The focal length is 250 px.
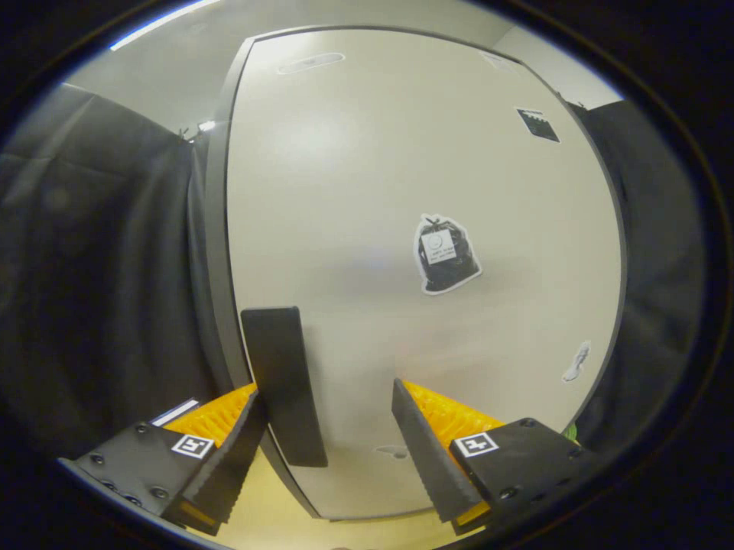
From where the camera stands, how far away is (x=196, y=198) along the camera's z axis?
725mm

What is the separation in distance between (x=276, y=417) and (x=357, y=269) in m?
0.112

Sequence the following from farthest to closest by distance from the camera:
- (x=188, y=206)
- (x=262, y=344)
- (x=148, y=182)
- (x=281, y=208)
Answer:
(x=188, y=206) > (x=148, y=182) > (x=281, y=208) > (x=262, y=344)

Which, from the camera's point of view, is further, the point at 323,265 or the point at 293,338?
the point at 323,265

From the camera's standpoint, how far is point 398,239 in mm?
152

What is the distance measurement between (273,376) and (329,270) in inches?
3.06

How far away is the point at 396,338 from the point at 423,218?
0.089 meters

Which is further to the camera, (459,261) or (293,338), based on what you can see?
(459,261)

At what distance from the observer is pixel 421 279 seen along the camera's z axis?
0.154m

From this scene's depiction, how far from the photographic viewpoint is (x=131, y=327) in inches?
18.00

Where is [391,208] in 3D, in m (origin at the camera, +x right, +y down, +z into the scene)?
(0.016, -0.047, 0.151)

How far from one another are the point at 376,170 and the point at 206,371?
867 millimetres

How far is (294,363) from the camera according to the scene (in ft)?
0.372

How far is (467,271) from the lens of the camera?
6.16 inches

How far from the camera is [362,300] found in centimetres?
15.2

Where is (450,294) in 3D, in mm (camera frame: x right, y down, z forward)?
(55, 14, 156)

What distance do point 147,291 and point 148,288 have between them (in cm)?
1.1

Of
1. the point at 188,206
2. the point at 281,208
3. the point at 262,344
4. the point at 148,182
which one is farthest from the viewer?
the point at 188,206

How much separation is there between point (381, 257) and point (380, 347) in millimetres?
66

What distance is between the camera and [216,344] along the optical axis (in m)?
0.692

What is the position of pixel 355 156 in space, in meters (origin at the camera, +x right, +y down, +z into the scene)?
(-0.005, -0.089, 0.147)

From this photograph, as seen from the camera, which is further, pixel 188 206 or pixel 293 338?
pixel 188 206

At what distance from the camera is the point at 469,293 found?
15.8 centimetres
